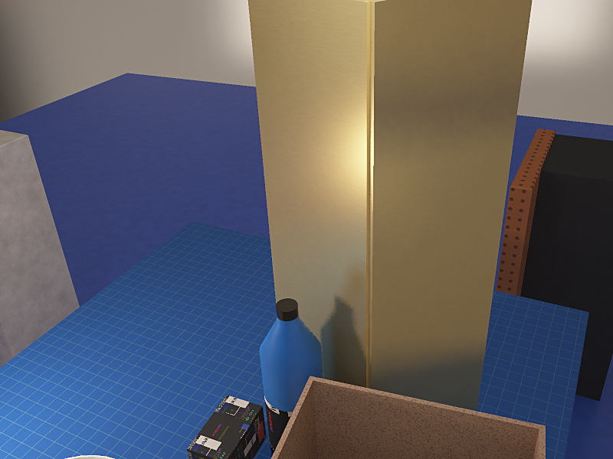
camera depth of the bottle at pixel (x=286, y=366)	81 cm
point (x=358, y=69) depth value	61 cm
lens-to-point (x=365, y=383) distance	82 cm
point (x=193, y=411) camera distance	106 cm
